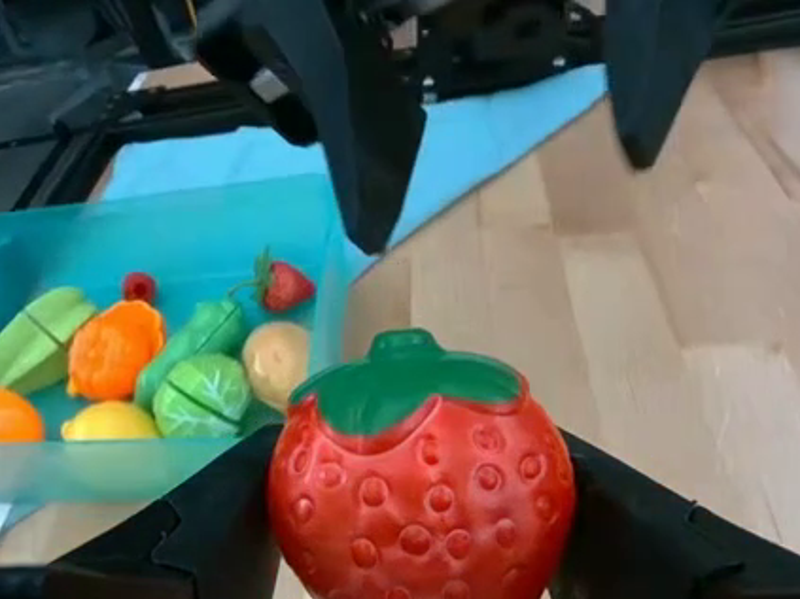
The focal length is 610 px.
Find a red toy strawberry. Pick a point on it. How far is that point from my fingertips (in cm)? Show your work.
Where the fingertips would meet: pixel (410, 453), depth ~ 11.0 cm
Red toy strawberry: pixel (417, 501), depth ~ 6.8 cm
Forward = object depth - fingertip depth = 6.8 - 11.0 = -4.2 cm
Right of the fingertips ~ -0.3 cm
Down from the fingertips ~ -0.2 cm
Straight-line distance = sqrt(forward**2 + right**2 + down**2) = sqrt((-4.2)**2 + (-0.3)**2 + (-0.2)**2) = 4.2 cm
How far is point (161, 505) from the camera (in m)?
0.074
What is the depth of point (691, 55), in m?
0.110
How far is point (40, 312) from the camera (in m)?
0.365
